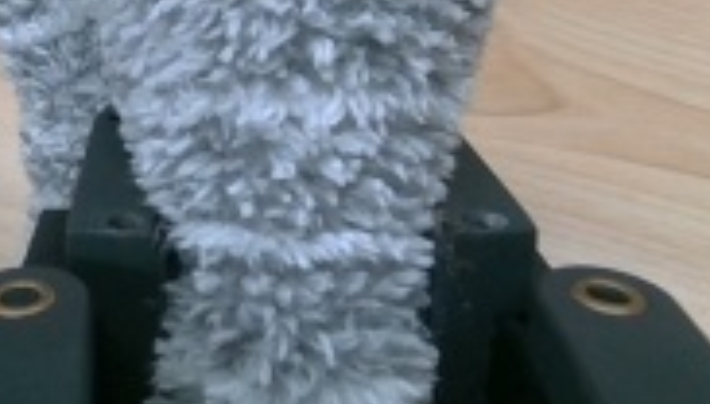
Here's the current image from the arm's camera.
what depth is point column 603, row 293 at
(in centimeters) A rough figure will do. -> Roughly 8 cm.
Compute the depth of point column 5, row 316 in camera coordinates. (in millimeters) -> I'd estimate 67 mm.
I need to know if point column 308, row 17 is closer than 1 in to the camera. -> No
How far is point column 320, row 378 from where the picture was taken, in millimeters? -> Somewhere near 80 mm.
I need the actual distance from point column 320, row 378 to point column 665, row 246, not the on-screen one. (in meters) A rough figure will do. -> I get 0.12 m.
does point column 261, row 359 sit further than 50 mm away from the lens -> Yes
